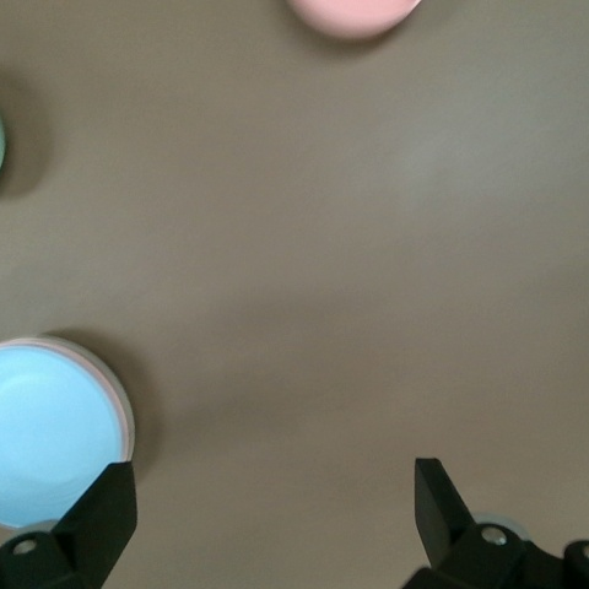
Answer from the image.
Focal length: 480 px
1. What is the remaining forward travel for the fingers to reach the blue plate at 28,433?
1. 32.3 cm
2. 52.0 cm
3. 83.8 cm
1.
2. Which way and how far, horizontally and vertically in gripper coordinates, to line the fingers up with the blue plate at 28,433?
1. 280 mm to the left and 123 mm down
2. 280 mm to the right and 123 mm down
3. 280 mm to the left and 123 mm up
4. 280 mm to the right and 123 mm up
1.
